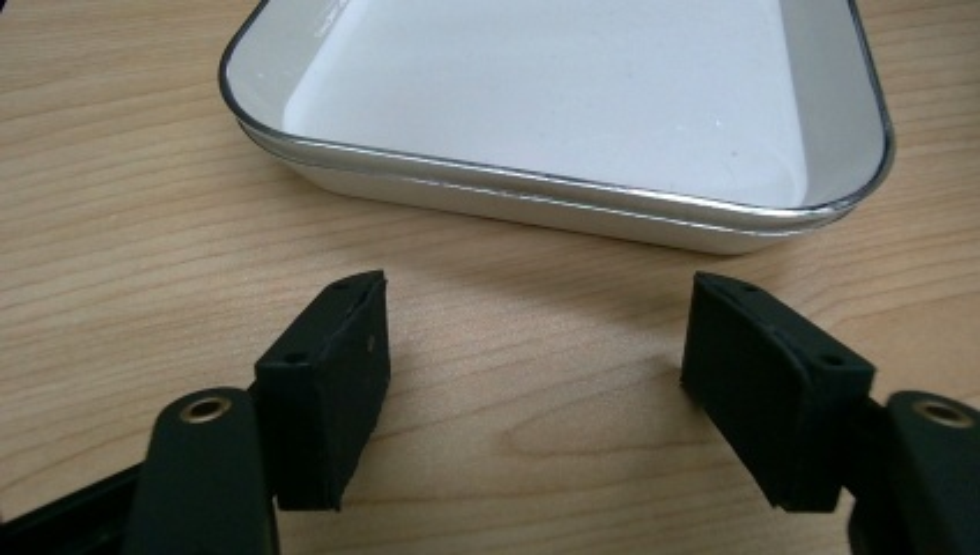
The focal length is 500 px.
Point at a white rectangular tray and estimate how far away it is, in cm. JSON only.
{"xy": [555, 105], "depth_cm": 14.8}
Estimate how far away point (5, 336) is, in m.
0.117
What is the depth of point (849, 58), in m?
0.133
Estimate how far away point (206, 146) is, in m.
0.146
